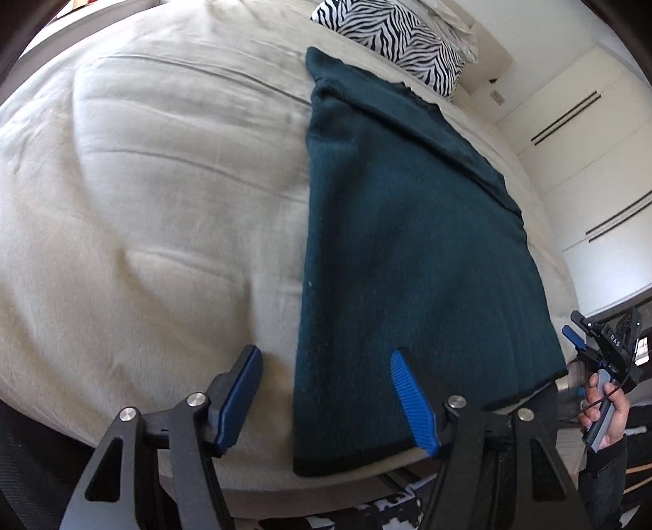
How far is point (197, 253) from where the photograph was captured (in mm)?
118

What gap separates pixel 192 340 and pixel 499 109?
280.3 centimetres

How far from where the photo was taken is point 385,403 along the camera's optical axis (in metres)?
0.125

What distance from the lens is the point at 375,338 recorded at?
0.465 ft

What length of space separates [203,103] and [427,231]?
0.224 meters

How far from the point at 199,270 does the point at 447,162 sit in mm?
360

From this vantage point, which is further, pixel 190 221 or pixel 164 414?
pixel 190 221

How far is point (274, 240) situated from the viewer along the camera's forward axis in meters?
0.144

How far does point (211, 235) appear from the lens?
12.7 centimetres

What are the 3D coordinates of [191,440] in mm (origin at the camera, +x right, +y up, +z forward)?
(-36, -46, 49)

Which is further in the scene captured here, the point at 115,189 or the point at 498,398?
the point at 498,398

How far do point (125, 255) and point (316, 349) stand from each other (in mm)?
109

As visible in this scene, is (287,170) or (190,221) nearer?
(190,221)

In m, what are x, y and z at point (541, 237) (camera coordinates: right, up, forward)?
(0.695, 0.103, 0.598)

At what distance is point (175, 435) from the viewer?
0.160 ft

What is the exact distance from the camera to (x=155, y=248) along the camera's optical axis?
0.107 metres

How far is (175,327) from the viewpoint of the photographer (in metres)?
0.098
